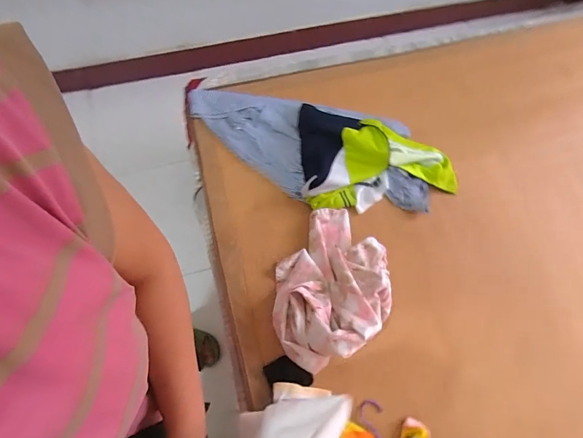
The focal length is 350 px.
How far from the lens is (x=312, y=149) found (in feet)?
3.241

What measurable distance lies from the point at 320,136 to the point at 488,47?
0.641 metres

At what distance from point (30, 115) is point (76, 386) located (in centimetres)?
16.8

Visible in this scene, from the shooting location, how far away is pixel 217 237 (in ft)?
2.967

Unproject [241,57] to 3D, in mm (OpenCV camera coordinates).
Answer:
(-229, -744, 1615)

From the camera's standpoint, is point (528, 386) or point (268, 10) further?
point (268, 10)

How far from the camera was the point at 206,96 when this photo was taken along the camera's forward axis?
1.043 meters

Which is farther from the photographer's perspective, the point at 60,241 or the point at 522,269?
the point at 522,269

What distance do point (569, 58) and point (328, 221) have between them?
95.8 centimetres

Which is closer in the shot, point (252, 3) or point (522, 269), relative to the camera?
point (522, 269)

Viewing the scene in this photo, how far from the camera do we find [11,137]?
0.196 metres

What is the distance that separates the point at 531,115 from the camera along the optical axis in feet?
3.618

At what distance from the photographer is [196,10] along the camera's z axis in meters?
1.340

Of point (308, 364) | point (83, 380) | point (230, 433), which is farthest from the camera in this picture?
point (230, 433)

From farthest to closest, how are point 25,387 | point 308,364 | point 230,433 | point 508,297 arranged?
1. point 230,433
2. point 508,297
3. point 308,364
4. point 25,387

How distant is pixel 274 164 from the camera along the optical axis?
985 mm

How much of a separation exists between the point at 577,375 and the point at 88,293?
1.056 meters

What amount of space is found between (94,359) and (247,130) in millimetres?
846

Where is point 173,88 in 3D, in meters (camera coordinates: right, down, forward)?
(-0.548, -0.607, 1.623)

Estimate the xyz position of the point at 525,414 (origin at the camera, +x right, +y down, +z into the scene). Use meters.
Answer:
(0.521, 0.434, 0.793)

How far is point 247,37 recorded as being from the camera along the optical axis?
1533mm

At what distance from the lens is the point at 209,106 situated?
102.8cm

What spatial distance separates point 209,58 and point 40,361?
62.91 inches
